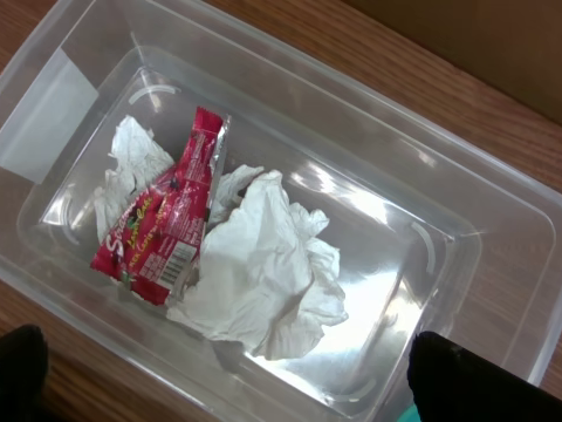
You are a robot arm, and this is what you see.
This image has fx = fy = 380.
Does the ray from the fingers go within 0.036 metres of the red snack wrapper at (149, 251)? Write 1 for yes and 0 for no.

0

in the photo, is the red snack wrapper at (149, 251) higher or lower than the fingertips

higher

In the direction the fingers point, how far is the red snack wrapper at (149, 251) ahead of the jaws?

about 154 millimetres

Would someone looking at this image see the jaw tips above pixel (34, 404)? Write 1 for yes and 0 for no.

1

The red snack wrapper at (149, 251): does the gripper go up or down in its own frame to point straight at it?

down

